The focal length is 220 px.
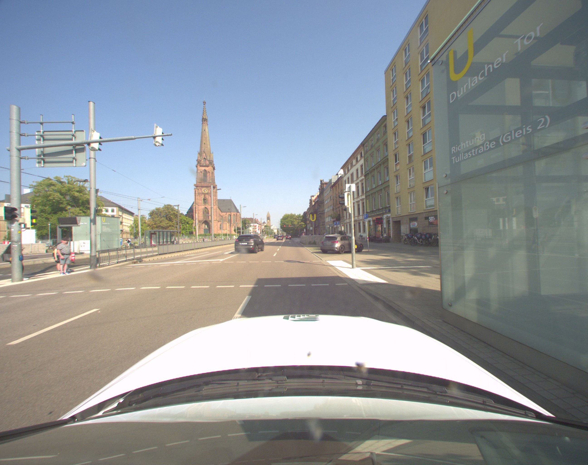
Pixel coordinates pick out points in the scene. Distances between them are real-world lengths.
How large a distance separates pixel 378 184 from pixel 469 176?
106ft

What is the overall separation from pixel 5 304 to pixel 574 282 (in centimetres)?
1008

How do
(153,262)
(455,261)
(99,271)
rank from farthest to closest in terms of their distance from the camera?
(153,262)
(99,271)
(455,261)

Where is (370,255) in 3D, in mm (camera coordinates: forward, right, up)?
(14981, 4947, -1648)

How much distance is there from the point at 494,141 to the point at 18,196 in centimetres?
1499

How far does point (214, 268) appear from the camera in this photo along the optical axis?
9.86 metres

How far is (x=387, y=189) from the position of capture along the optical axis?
99.6ft

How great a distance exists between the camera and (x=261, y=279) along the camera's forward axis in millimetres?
7187

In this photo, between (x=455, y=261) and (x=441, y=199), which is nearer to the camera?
(x=455, y=261)

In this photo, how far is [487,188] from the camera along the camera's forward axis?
8.77ft

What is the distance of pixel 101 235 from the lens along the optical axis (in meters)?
25.3

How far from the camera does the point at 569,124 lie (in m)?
1.91

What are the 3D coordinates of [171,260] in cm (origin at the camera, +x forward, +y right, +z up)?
(1492, -861, -199)

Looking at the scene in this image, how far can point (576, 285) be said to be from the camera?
73.8 inches

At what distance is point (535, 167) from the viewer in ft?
7.09

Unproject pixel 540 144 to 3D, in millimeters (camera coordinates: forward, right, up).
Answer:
(2109, 2318, 821)

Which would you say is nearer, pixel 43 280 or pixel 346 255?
pixel 43 280

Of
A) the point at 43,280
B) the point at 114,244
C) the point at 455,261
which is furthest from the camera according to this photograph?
the point at 114,244

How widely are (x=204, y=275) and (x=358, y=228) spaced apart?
1504 inches

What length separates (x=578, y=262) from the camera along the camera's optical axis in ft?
6.12

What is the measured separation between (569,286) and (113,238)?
3622 cm

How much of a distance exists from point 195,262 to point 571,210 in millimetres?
13937

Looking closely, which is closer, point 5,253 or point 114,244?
point 5,253
